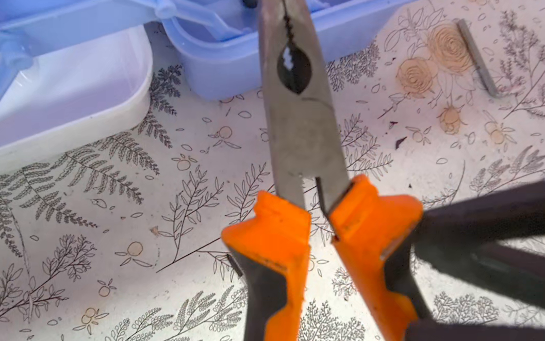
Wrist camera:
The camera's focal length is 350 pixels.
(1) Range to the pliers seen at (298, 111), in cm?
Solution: Approx. 8.6 cm
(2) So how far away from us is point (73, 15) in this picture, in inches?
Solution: Approx. 5.0 in
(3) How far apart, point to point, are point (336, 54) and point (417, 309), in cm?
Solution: Approx. 18.8 cm
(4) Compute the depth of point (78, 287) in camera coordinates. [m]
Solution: Approx. 0.198 m
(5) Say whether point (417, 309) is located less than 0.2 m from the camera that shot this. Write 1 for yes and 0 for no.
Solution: 1
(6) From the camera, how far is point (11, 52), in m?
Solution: Approx. 0.124 m
